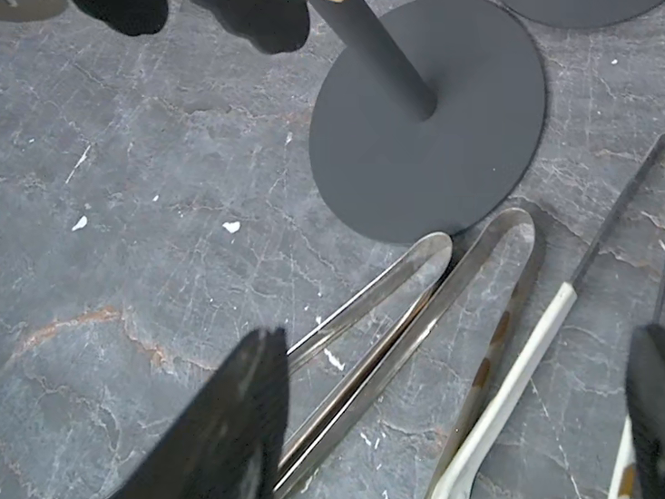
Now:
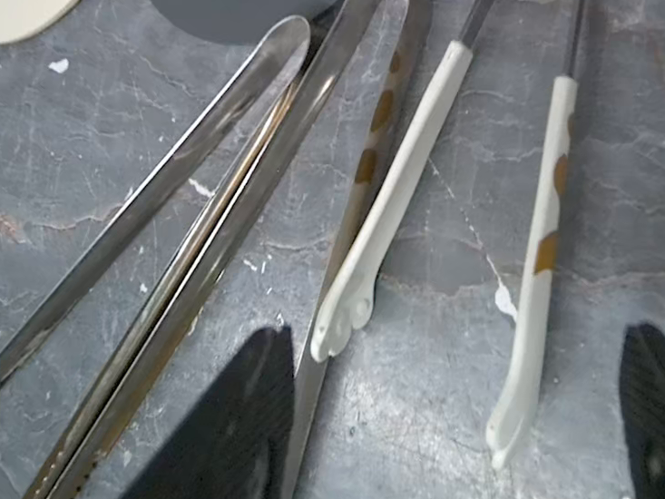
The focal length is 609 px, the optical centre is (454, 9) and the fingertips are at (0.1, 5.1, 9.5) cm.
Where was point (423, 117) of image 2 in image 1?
[535, 342]
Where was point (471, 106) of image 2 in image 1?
[569, 339]
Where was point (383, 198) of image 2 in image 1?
[496, 405]
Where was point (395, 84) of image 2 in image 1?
[512, 307]
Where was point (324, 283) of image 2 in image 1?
[435, 470]
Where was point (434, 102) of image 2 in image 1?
[545, 331]
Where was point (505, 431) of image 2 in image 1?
out of view
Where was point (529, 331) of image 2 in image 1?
out of view
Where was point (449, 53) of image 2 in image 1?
[561, 292]
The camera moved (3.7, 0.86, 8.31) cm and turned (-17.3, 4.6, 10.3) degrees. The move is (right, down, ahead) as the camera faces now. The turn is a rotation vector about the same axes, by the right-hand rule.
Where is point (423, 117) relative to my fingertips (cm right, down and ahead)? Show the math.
Same point in image 1: (535, 342)
Lens distortion: small
With the camera's turn undone = (535, 342) rotated by (17.3, -4.6, -10.3) degrees = (516, 117)
Disparity in x = 516 - 423 = 93 px
Pixels from centre = 516 - 454 = 62 px
Depth = (focal length * move right - pixels from centre * move ahead) / disparity = (609 * 3.7 - 62 * 8.31) / 93 = (2253.3 - 515.22) / 93 = 1738.08 / 93 = 18.7 cm
Right of the camera ~ -1.0 cm
Down from the camera ~ 3.1 cm
Offset = (right, down, depth) - fingertips = (-1.0, 3.1, 18.7) - (0.1, 5.1, 9.5) = (-1.1, -2.0, 9.2) cm
Is that point where the fingertips would close? no
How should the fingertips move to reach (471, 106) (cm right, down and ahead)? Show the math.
Same point in image 1: (569, 339)
Lens distortion: small
With the camera's turn undone = (569, 339) rotated by (17.3, -4.6, -10.3) degrees = (545, 109)
Disparity in x = 545 - 471 = 74 px
Pixels from centre = 545 - 454 = 91 px
Depth = (focal length * move right - pixels from centre * move ahead) / disparity = (609 * 3.7 - 91 * 8.31) / 74 = (2253.3 - 756.21) / 74 = 1497.09 / 74 = 20.2 cm
Right of the camera ~ 0.5 cm
Down from the camera ~ 3.0 cm
Offset = (right, down, depth) - fingertips = (0.5, 3.0, 20.2) - (0.1, 5.1, 9.5) = (0.4, -2.1, 10.7) cm
Is that point where the fingertips would close? no
